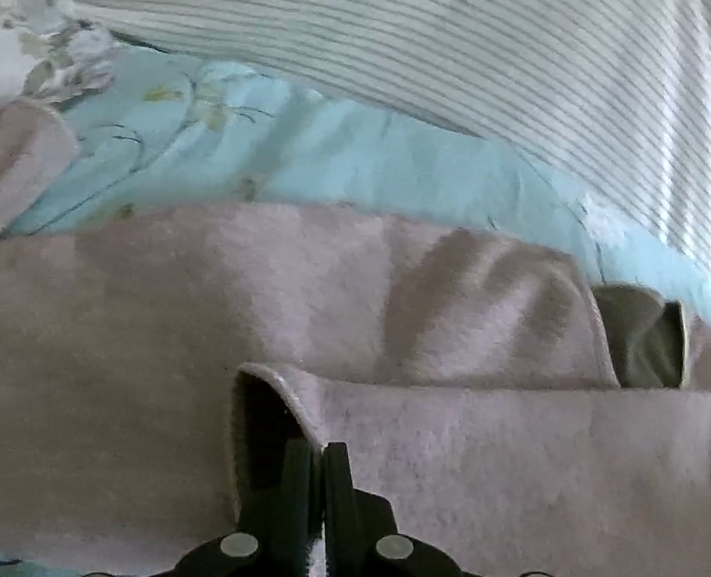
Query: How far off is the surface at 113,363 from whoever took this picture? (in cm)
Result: approximately 16.2 cm
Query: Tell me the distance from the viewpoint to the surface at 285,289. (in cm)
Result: approximately 20.3 cm
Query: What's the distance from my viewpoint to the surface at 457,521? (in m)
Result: approximately 0.152 m
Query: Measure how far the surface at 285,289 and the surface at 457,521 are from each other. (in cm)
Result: approximately 11.9 cm
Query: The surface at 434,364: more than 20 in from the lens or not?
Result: no
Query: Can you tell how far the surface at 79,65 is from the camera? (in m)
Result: approximately 0.312 m
